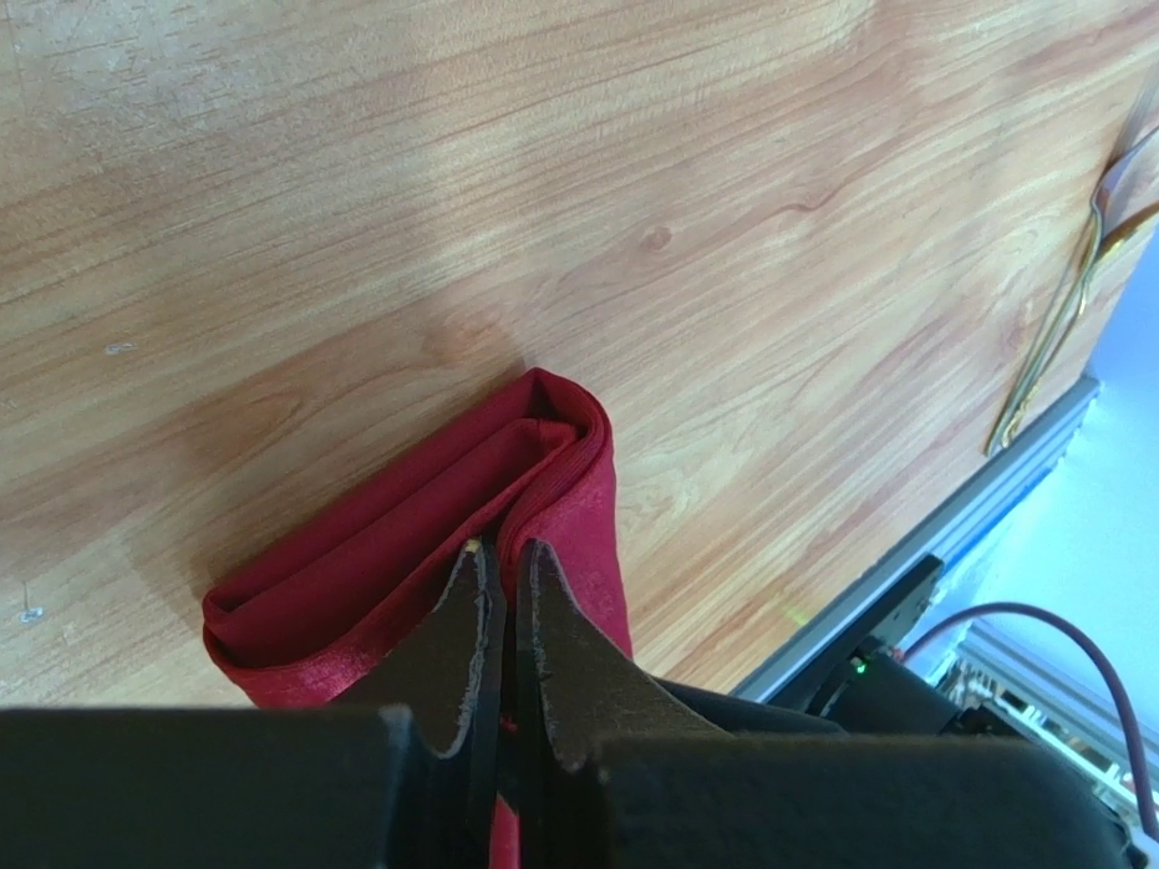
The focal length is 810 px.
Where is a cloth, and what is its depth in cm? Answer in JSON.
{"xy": [507, 477], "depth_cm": 16.4}
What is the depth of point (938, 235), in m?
0.26
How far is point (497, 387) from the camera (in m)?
0.16
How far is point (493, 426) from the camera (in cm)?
16.3
